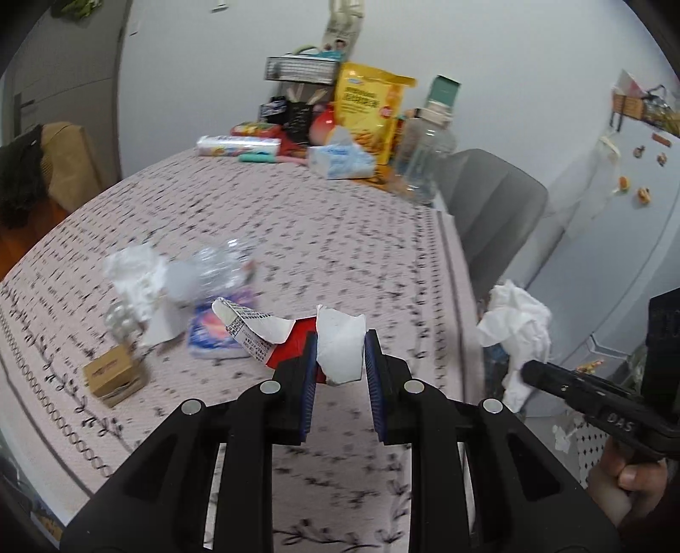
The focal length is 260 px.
- Please report the distance between the lens and the tablecloth near (x=340, y=238). Answer in meters.
- 0.373 m
- Please report the distance between the lens and the torn red-and-white wrapper near (x=337, y=350). Answer in meters.
- 0.123 m
- Please report the distance between the lens and point (x=404, y=337). Answer in meters.
- 0.260 m
